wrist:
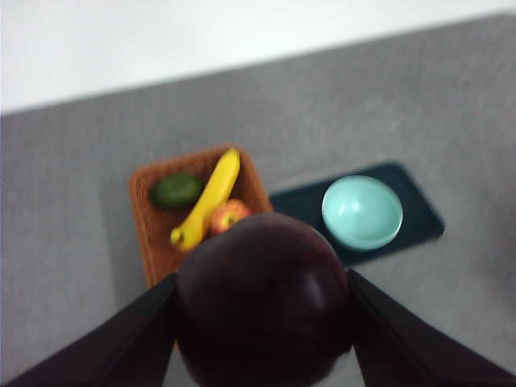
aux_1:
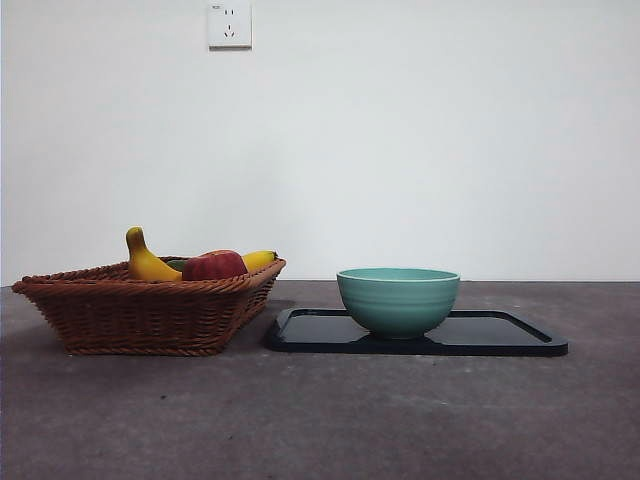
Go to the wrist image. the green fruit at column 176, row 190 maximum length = 8.7 centimetres
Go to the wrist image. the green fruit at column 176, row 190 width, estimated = 5.3 centimetres
